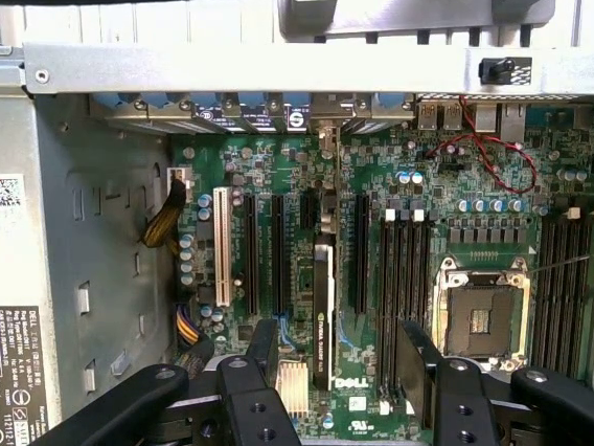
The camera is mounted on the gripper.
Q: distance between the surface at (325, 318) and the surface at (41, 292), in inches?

approximately 5.6 inches

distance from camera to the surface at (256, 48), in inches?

approximately 5.6 inches

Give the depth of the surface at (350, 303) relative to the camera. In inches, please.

approximately 12.4 inches

